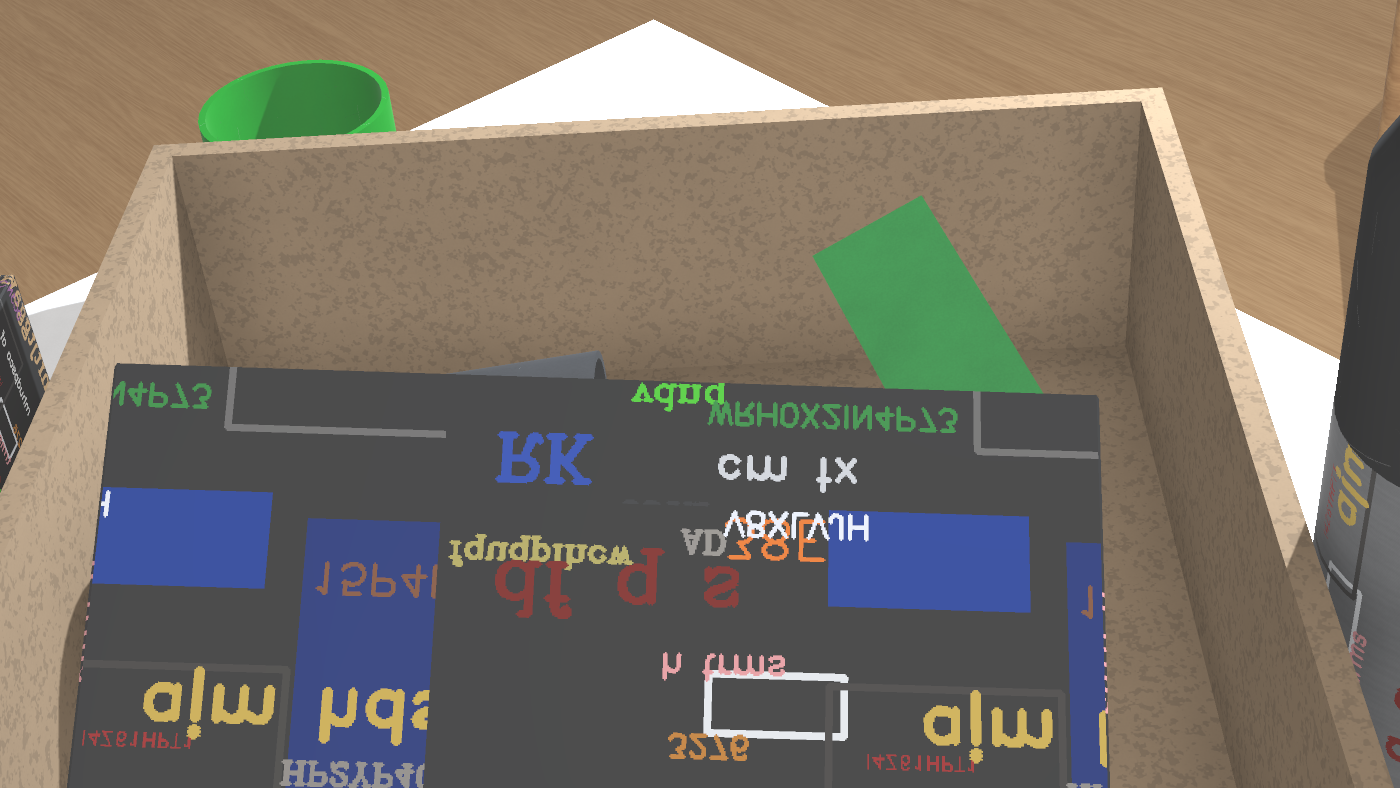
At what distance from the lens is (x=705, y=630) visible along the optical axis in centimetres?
51.9

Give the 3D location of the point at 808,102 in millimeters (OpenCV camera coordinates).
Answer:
(56, -149, 1048)

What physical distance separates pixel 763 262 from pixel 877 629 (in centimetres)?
33.8

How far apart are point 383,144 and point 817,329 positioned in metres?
0.195

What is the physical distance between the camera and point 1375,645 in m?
0.585

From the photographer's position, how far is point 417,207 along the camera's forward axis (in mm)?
824

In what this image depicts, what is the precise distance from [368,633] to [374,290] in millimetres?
352

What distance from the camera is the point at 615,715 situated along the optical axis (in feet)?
1.682

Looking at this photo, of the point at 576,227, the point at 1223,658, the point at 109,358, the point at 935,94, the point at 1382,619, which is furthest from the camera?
the point at 935,94

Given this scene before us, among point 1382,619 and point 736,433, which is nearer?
point 736,433

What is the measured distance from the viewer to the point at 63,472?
2.227 feet

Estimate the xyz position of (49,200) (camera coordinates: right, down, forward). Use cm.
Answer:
(-81.8, -24.3, 257.1)

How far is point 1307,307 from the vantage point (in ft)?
7.206

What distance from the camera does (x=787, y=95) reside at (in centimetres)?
105.5

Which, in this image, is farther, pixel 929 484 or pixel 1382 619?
pixel 1382 619

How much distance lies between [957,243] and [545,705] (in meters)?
0.375

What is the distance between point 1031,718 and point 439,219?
1.299 feet

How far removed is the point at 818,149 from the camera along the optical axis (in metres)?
0.805

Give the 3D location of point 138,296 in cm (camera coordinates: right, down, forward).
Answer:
(-20.9, -3.6, 76.3)

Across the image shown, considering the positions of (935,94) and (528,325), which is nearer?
(528,325)

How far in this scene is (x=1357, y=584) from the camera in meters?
0.581

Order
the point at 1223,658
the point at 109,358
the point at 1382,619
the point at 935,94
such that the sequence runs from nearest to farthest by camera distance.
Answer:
1. the point at 1382,619
2. the point at 1223,658
3. the point at 109,358
4. the point at 935,94

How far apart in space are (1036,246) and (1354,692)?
1.064 ft
